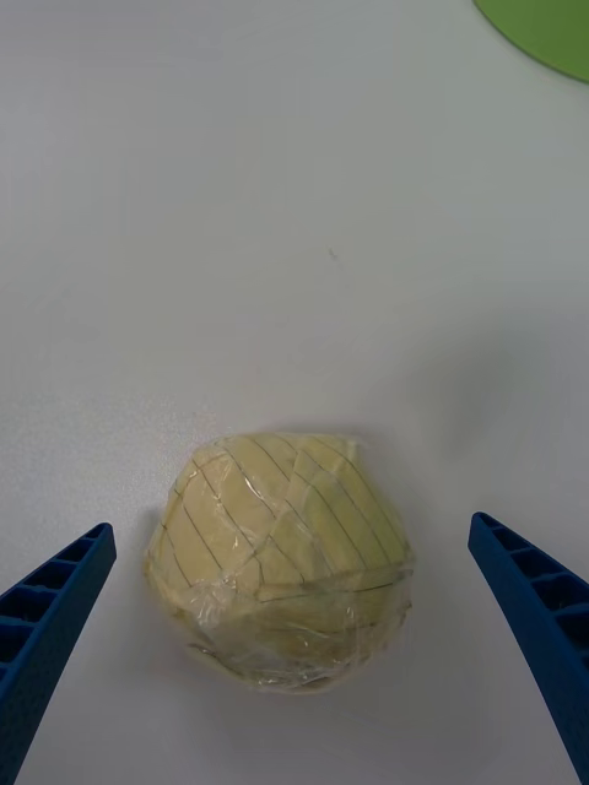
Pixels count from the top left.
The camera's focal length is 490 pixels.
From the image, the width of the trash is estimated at 0.06 meters.
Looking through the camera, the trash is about 0.10 meters away.
